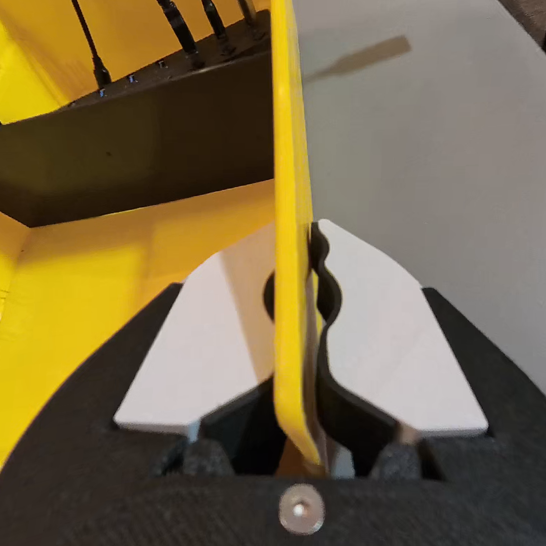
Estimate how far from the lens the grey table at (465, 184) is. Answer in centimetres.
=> Around 17.9 centimeters
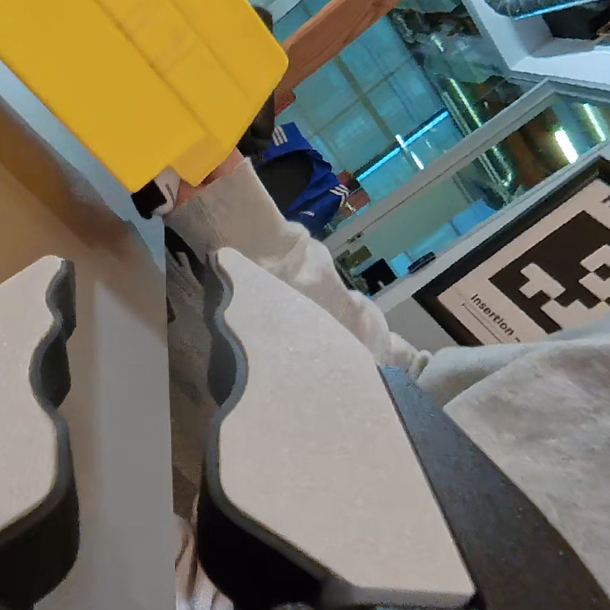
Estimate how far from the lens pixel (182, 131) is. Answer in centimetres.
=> Around 30.9 centimeters
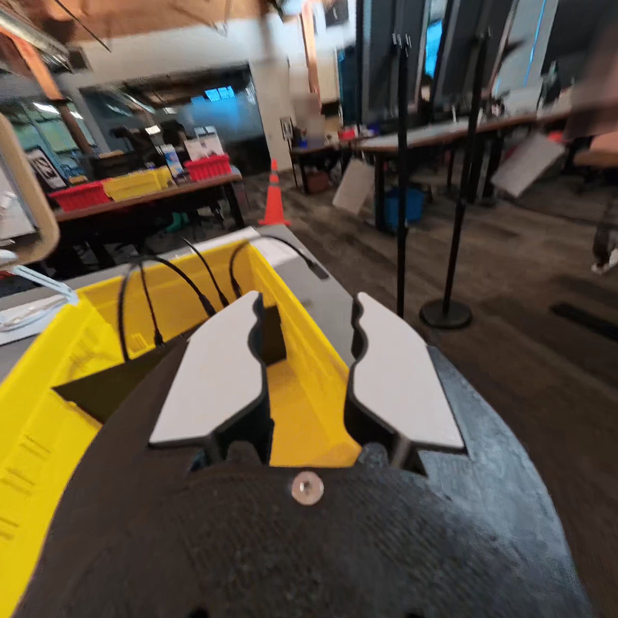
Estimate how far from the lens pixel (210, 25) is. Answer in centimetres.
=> Around 493.7 centimeters
